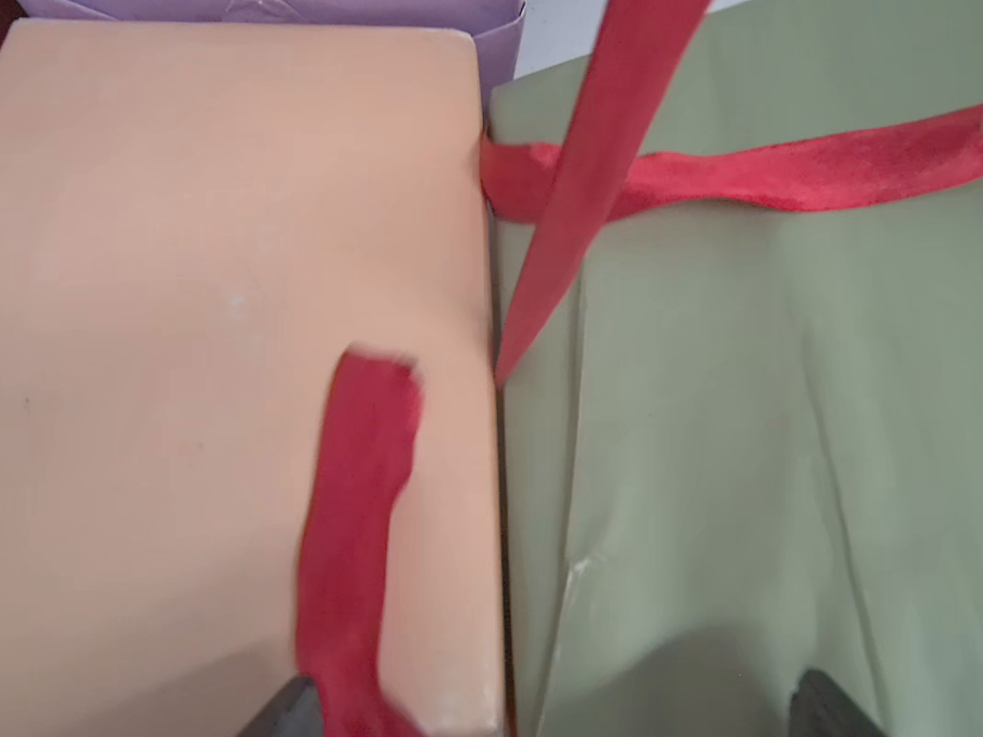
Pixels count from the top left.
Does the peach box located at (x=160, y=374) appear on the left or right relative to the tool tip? Left!
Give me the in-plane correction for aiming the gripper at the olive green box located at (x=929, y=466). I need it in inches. Move 3 inches right and 1 inch up to align with the olive green box located at (x=929, y=466).
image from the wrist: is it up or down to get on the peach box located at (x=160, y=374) Looks like up.
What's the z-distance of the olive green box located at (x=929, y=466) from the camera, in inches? Approximately 4 inches.
